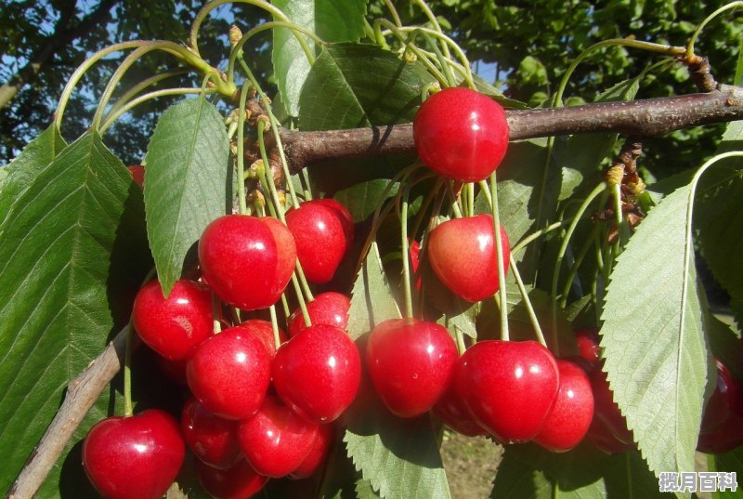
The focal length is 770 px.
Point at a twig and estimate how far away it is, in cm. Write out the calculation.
Pixel: (69, 416)
Edge pixels: (15, 498), (128, 327)
Span in pixels = √((128 − 15)² + (498 − 327)²) = 205 px
Actual span ≈ 4.9 cm
Distance from the camera = focal length × actual span / span in pixels = 770 × 4.9 / 205 = 18.4 cm
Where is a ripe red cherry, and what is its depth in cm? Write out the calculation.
Pixel: (508, 387)
Edge pixels: (473, 345), (541, 426)
Span in pixels = √((541 − 473)² + (426 − 345)²) = 106 px
Actual span ≈ 2.4 cm
Distance from the camera = focal length × actual span / span in pixels = 770 × 2.4 / 106 = 17.4 cm
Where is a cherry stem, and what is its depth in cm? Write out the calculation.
Pixel: (500, 259)
Edge pixels: (494, 170), (507, 339)
Span in pixels = √((507 − 494)² + (339 − 170)²) = 169 px
Actual span ≈ 4.0 cm
Distance from the camera = focal length × actual span / span in pixels = 770 × 4.0 / 169 = 18.2 cm
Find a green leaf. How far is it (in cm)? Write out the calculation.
Pixel: (657, 336)
Edge pixels: (654, 208), (662, 470)
Span in pixels = √((662 − 654)² + (470 − 208)²) = 262 px
Actual span ≈ 6.5 cm
Distance from the camera = focal length × actual span / span in pixels = 770 × 6.5 / 262 = 19.1 cm
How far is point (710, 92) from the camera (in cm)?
22.3
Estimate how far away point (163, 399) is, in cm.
20.8
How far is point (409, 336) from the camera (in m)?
0.17
